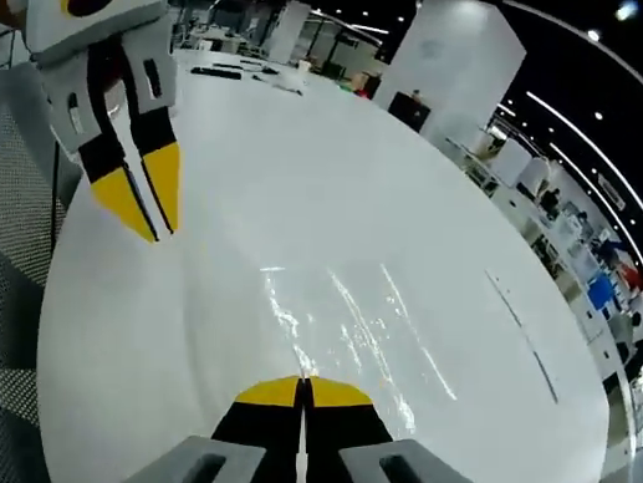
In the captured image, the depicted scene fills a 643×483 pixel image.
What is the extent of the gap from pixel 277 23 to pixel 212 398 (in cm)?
557.7

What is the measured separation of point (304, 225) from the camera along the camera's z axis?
0.28 meters

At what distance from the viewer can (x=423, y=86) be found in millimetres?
2141

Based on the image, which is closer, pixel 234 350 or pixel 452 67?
pixel 234 350

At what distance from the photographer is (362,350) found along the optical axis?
0.20 metres

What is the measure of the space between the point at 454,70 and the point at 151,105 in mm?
2683

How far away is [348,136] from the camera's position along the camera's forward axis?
0.59 m

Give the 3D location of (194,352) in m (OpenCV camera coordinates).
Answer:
(-0.081, 0.072, 0.145)

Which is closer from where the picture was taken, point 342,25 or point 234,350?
point 234,350

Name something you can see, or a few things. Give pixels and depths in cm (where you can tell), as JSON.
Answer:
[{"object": "clear resealable bag", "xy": [337, 316]}, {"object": "white table", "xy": [424, 179], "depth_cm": 61.5}]

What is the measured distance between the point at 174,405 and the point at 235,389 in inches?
1.63

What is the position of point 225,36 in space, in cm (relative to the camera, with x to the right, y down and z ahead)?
(-154.8, -356.2, 328.9)

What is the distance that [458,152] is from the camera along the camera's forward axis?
225.1cm

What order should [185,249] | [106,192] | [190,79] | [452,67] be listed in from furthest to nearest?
1. [452,67]
2. [190,79]
3. [185,249]
4. [106,192]

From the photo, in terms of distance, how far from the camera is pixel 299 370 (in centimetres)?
16.9

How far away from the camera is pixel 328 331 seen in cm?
20.2

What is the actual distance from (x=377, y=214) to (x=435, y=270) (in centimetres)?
11.5

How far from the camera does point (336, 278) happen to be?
0.25 meters
